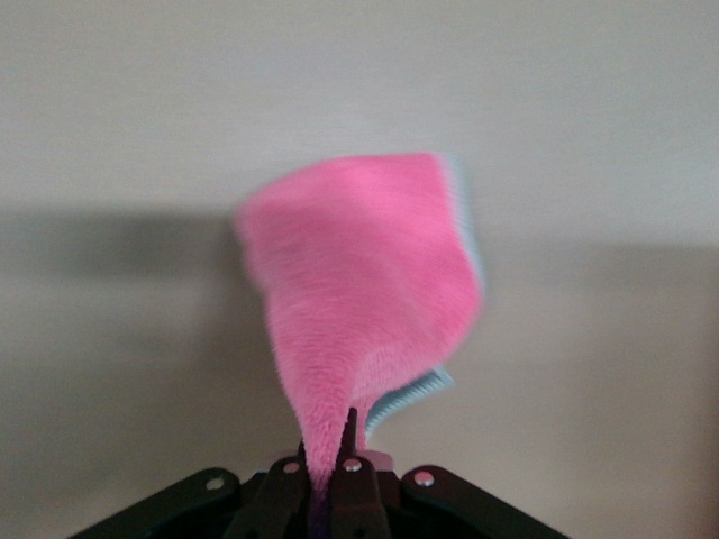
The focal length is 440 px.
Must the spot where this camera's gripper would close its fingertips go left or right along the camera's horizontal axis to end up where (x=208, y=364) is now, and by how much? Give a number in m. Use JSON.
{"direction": "left", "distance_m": 0.061}

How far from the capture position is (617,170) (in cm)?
22.2

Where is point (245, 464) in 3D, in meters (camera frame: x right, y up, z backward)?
(-0.058, -0.096, -0.214)

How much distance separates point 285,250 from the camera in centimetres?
19.1

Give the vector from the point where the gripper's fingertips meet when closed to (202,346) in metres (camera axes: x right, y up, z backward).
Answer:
(-0.063, 0.025, -0.037)

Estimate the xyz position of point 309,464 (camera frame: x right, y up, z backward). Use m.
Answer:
(-0.014, -0.053, -0.119)

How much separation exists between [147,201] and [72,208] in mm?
30

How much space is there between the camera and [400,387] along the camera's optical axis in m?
0.220

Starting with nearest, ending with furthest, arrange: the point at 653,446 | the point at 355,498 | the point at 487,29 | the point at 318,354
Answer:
the point at 355,498, the point at 318,354, the point at 487,29, the point at 653,446

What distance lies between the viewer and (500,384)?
0.757ft

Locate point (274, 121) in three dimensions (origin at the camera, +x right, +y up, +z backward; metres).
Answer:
(-0.038, 0.065, -0.190)

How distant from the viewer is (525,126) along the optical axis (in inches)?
8.25

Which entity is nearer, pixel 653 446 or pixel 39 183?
pixel 39 183

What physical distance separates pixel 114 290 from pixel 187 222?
4.4 centimetres

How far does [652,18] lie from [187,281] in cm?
25.6

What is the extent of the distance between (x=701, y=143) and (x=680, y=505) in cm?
21.7

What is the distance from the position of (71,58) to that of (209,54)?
0.054 m

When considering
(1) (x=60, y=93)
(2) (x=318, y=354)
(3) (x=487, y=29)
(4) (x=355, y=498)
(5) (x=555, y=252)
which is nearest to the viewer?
(4) (x=355, y=498)

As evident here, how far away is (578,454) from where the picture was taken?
247 millimetres

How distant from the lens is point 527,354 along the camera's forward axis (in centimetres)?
23.0

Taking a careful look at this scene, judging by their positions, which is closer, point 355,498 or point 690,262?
point 355,498

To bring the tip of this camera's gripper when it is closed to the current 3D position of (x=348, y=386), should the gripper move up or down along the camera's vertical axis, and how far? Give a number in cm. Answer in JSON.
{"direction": "up", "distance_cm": 2.2}

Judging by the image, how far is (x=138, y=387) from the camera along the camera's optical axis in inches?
7.82

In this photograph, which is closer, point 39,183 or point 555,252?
point 39,183

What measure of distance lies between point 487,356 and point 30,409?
0.709ft

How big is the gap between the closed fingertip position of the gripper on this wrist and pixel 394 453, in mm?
77

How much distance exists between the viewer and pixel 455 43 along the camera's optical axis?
0.647 feet
